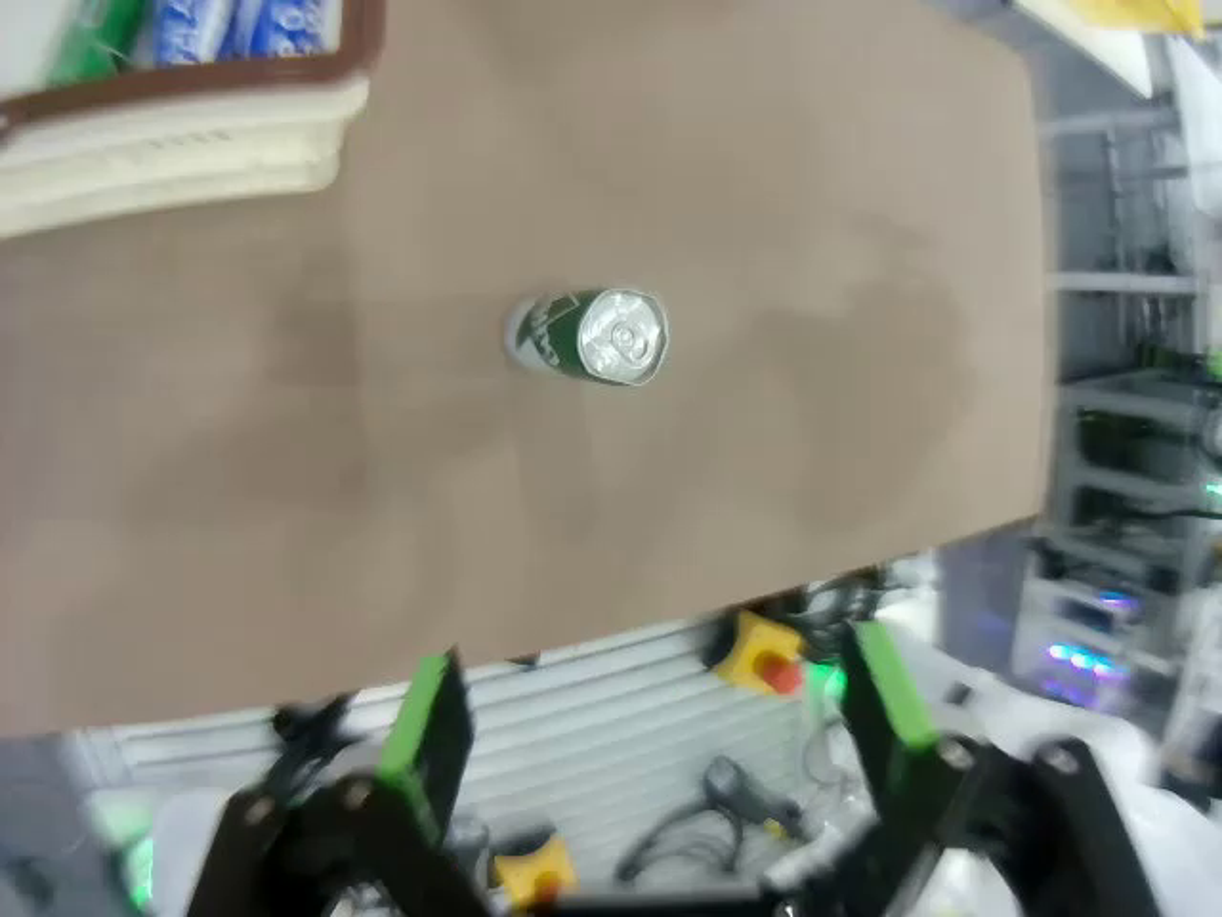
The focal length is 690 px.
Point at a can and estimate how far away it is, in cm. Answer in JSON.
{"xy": [604, 335], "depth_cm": 33.6}
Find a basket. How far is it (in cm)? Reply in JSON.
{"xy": [111, 167], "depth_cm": 23.7}
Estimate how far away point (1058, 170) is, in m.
2.126
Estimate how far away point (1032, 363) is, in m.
0.716
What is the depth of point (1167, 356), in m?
2.377
